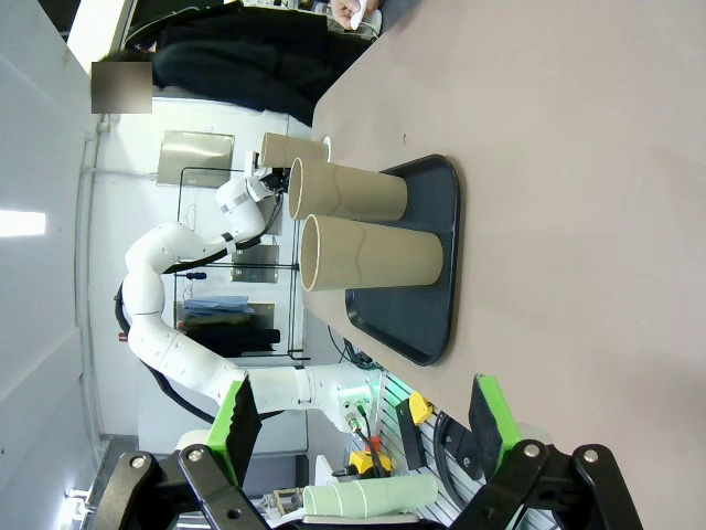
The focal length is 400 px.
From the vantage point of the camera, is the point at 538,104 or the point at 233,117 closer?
the point at 538,104

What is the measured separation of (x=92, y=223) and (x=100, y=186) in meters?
0.416

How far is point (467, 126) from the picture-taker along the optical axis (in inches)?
17.02

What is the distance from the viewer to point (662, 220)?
216mm

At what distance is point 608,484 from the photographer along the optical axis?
0.081m

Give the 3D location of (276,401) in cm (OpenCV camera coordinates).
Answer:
(-19.2, 30.7, 92.5)

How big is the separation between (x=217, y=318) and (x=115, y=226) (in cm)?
151.7

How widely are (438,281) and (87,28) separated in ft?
15.263

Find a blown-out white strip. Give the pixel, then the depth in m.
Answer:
[22,224], 2.215 m

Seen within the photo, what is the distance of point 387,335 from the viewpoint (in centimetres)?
60.5

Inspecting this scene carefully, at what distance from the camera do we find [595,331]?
0.270m

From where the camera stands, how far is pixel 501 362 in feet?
1.224

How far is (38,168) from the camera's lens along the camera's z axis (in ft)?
7.697

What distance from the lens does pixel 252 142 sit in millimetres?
4121

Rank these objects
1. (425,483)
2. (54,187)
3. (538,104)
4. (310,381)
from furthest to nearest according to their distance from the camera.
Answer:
(54,187), (310,381), (425,483), (538,104)

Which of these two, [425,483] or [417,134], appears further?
[425,483]

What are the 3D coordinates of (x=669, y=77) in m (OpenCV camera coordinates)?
(0.222, -0.139, 0.195)

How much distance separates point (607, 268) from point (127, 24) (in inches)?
193.39
